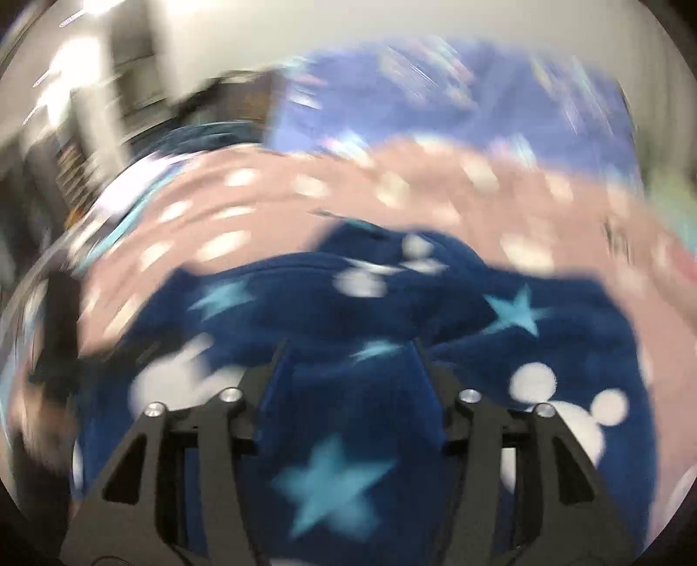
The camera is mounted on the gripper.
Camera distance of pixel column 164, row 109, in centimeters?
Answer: 239.1 centimeters
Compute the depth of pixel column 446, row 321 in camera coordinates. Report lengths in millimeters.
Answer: 175 millimeters
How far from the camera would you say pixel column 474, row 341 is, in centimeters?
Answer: 15.7 centimeters
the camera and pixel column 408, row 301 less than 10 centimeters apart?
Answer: no
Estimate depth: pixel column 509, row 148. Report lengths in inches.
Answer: 27.8 inches
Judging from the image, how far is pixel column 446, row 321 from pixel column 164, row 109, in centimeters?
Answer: 403.2 centimeters
